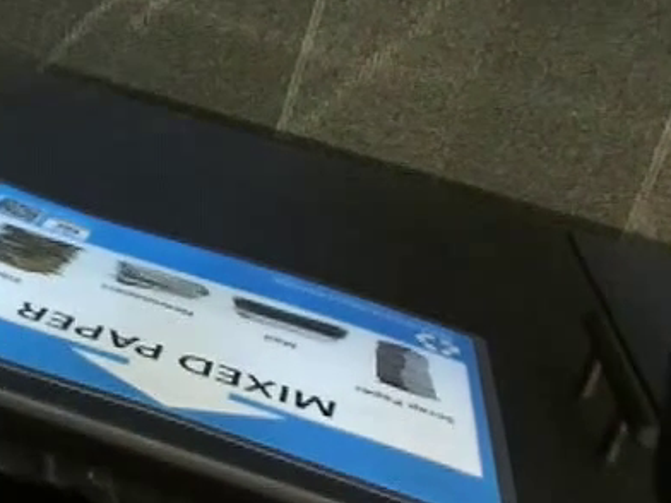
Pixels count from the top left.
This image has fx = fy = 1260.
**Question:** How far away from the viewer does the surface at x=594, y=219 sit? Reply in plain English.
**Answer:** Estimated at 44.9 inches.

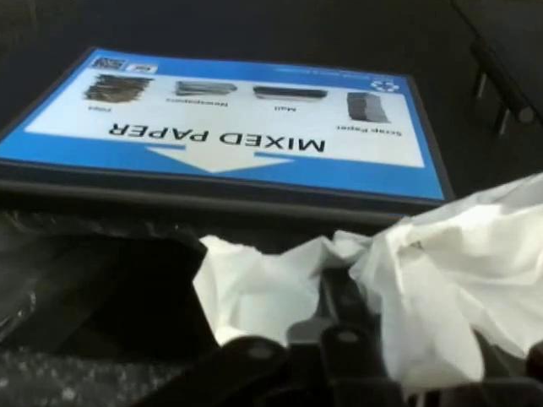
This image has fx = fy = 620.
**Question:** How far away from the viewer does the surface at x=119, y=0 sit? Reply in plain English.
**Answer:** Estimated at 29.3 inches.

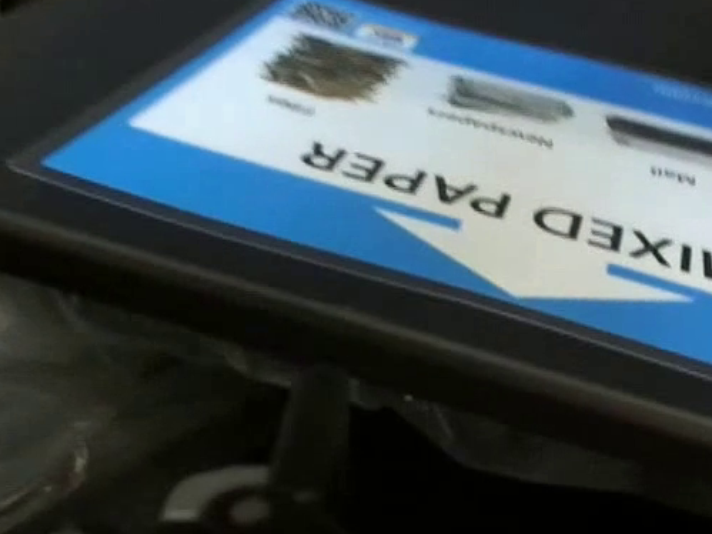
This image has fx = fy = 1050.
**Question:** How far away from the viewer does the surface at x=678, y=314 sit? Reply in plain English.
**Answer:** Estimated at 11.3 inches.

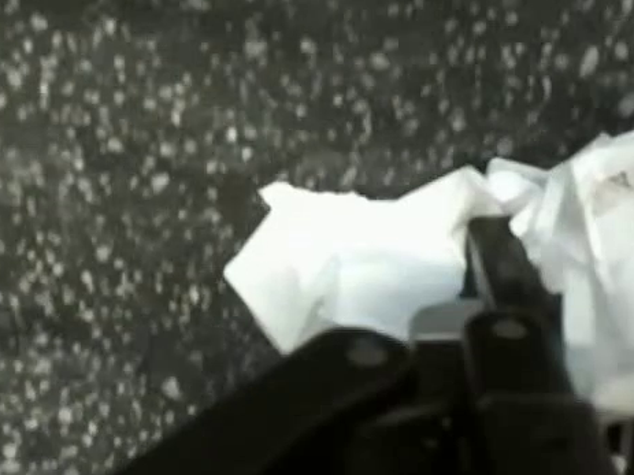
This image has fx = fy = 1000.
**Question:** How far away from the viewer does the surface at x=527, y=10 sit? Reply in plain English.
**Answer:** Estimated at 6.4 inches.

